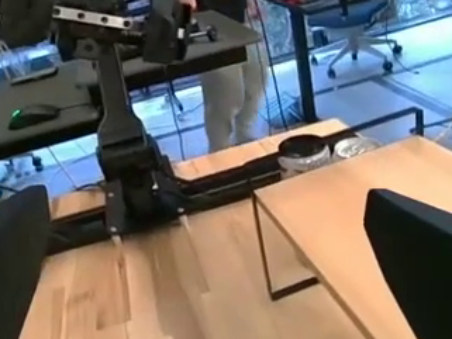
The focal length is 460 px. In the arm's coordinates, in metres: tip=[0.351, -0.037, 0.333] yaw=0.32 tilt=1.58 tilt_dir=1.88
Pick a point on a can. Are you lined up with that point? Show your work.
Can: pixel (303, 152)
Where the gripper would land, going straight down: below the image
Error right in the image ~ 0.097 m
Error up in the image ~ 0.376 m
Image right, in the arm's axes = (cos(yaw), sin(yaw)) = (cos(0.32), sin(0.32)) = (0.949, 0.315)
Image up, in the arm's axes = (-sin(yaw), cos(yaw)) = (-0.315, 0.949)
Move = error right * image right + error up * image up = 0.097 * (0.949, 0.315) + 0.376 * (-0.315, 0.949) = (-0.026, 0.387) m
Goal = tip + move = (0.351, -0.037) + (-0.026, 0.387) = (0.325, 0.350) m
Distance to move = sqrt((-0.026)**2 + 0.387**2) = 0.388 m
Lined up (within 0.02 m)? 0.388 >= 0.02, so no
